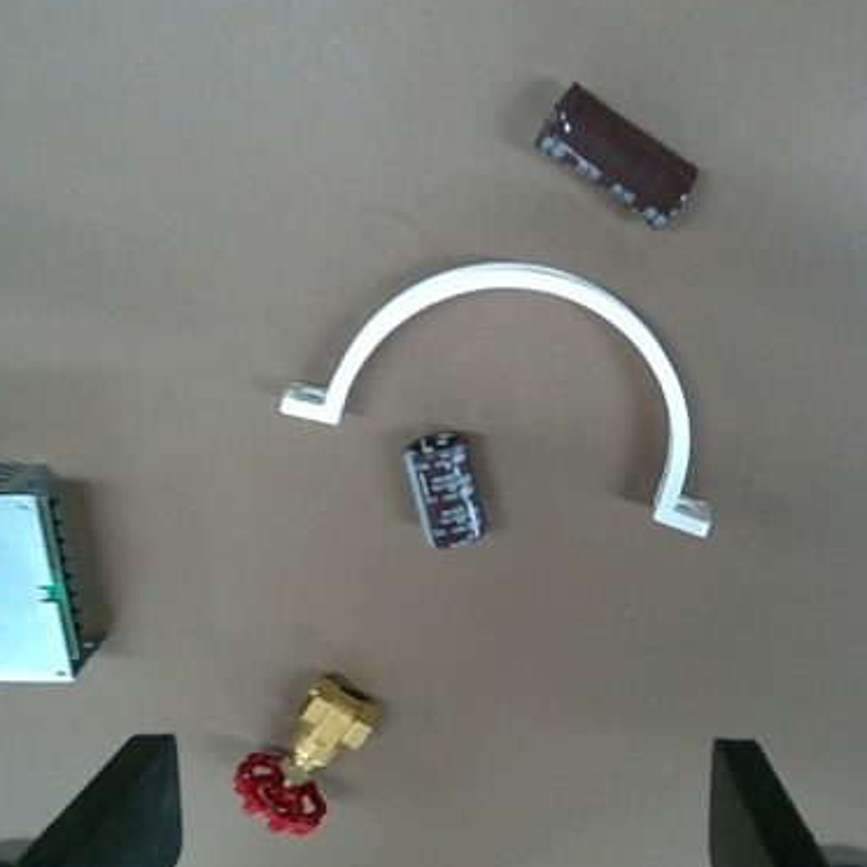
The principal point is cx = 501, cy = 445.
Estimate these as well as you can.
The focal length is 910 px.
where is the dark brown electrolytic capacitor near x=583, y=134 relative to the camera? answer as x, y, z in inches, using x right, y down, z forward. Answer: (1.3, -4.7, 13.7)
In the camera's frame, with x right, y down, z forward, what is the (x, y, z) position of the white curved strip in inches? Answer: (-3.2, -0.8, 15.6)
